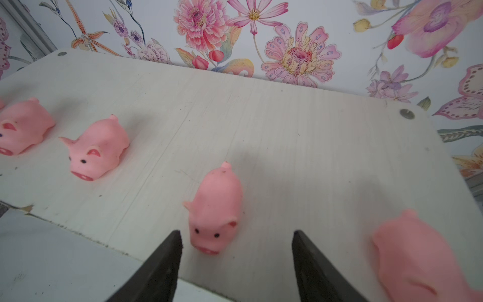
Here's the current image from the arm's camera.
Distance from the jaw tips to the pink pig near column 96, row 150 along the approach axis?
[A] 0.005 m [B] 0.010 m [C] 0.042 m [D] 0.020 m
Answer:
[C] 0.042 m
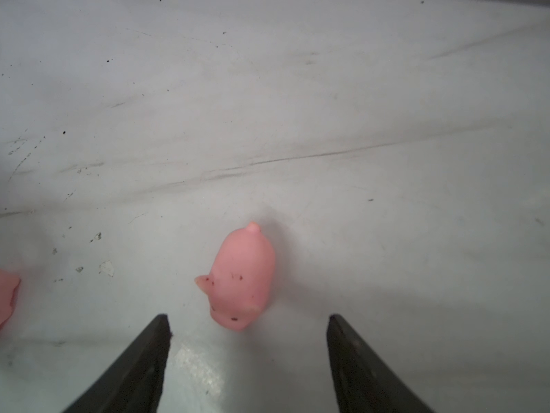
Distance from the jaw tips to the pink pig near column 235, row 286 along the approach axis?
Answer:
0.014 m
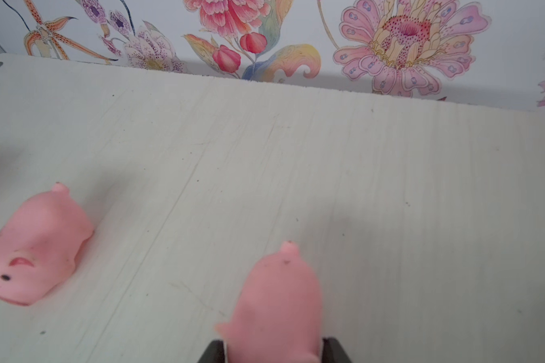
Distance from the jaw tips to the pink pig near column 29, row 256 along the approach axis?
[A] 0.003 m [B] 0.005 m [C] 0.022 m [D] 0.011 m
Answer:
[C] 0.022 m
